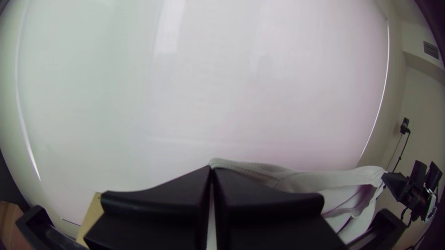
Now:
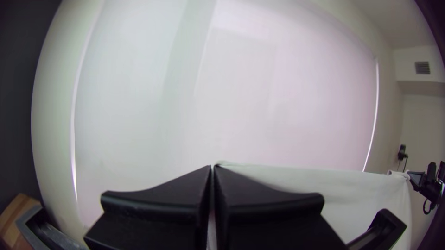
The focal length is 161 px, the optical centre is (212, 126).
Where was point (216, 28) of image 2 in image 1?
out of view
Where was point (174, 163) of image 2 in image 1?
[128, 142]
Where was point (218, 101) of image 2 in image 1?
[185, 37]
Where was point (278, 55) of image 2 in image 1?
out of view
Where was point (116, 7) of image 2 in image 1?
out of view
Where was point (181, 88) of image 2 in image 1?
[124, 25]
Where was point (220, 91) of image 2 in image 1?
[188, 21]
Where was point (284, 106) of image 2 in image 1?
[291, 47]
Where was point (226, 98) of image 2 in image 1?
[198, 31]
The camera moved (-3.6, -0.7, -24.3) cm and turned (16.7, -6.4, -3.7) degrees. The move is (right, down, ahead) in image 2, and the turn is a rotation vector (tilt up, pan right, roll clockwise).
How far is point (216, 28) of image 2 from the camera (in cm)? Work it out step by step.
Same point in image 1: out of view, so can't triangulate
Depth by eye ≈ 56.4 cm
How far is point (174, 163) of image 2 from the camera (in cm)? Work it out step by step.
Same point in image 1: (128, 142)
Lens distortion: too large to triangulate
Depth by eye ≈ 63.3 cm
